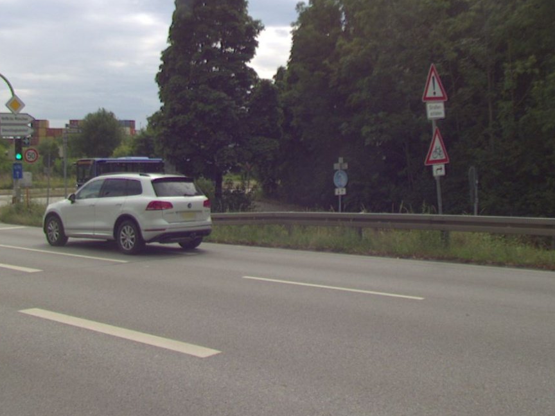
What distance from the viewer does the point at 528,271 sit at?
423 inches

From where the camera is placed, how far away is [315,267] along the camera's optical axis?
11.4 meters

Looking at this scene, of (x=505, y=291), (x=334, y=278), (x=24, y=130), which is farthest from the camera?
(x=24, y=130)

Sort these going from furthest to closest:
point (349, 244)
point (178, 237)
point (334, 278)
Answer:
point (349, 244) → point (178, 237) → point (334, 278)

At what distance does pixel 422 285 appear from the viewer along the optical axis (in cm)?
945

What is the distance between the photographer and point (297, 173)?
3576 cm

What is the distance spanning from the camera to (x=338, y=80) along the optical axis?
2928 centimetres

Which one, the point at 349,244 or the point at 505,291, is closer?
the point at 505,291

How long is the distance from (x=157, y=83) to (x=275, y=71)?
16546 mm

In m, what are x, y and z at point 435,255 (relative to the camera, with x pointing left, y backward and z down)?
(-2.98, -12.56, 0.87)

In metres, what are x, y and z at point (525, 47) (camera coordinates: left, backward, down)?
(-8.87, -23.54, -5.63)

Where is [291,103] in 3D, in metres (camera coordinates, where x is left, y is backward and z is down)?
(-0.59, -29.16, -4.63)

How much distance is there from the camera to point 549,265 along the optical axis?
1117cm

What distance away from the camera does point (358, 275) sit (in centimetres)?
1049

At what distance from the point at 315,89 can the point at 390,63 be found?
16.0 feet

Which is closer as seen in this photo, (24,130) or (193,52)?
(24,130)

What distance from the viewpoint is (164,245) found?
12.5 m

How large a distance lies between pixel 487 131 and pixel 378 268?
13877 mm

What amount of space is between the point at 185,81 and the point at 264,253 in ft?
51.5

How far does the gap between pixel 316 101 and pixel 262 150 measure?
496 centimetres

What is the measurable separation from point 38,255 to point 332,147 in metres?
22.8

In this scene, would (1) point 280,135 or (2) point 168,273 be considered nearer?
(2) point 168,273

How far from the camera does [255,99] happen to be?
90.8ft
